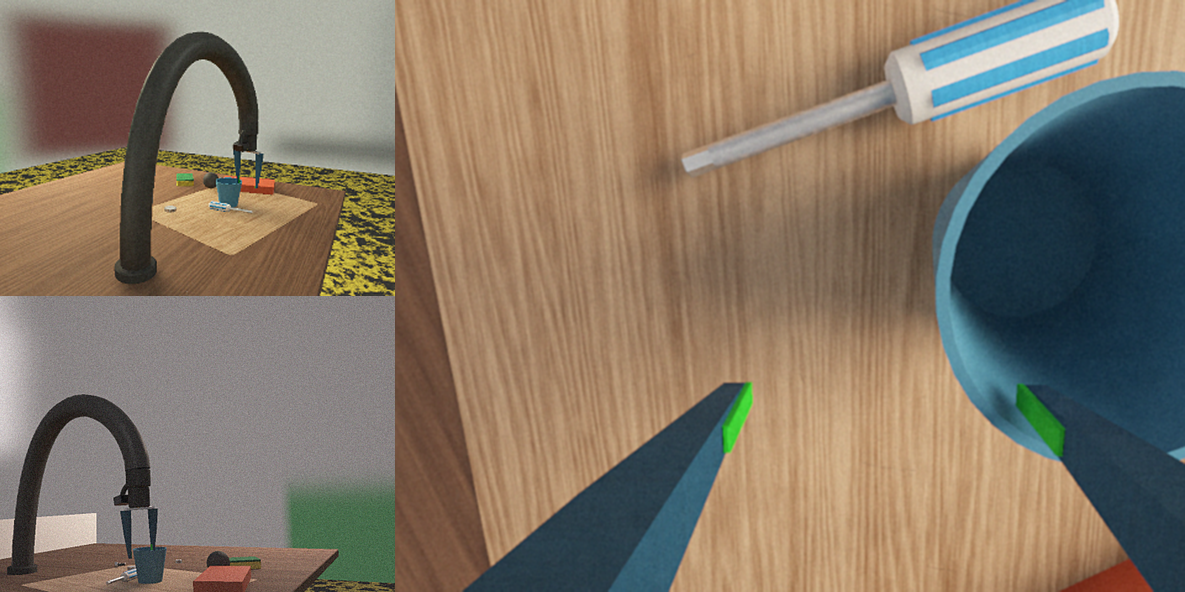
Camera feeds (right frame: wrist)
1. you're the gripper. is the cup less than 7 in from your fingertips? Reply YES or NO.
YES.
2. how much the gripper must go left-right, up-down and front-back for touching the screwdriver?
0.9 in right, then 3.5 in up, then 1.8 in forward.
